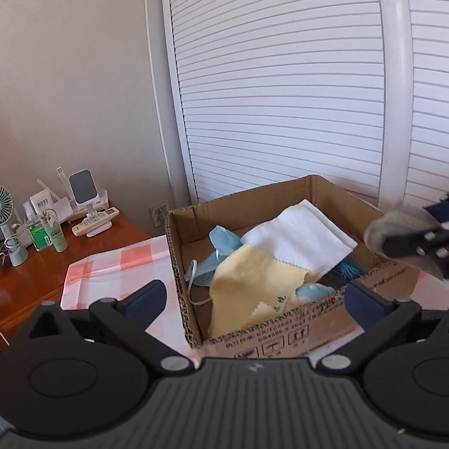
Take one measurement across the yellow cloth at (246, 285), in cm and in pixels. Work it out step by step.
True span ≈ 9.9 cm
Endpoints: (211, 298), (297, 267)
Span in the image = √((297 − 211)² + (298 − 267)²) = 91 px
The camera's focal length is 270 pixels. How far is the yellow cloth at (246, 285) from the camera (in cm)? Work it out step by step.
Depth = focal length × true span ÷ span in the image = 270 × 9.9 ÷ 91 = 29.4 cm
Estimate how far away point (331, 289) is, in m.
0.256
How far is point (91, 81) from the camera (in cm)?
69.6
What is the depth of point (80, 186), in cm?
59.4
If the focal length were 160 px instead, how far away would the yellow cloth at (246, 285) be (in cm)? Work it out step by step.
Depth = focal length × true span ÷ span in the image = 160 × 9.9 ÷ 91 = 17.4 cm
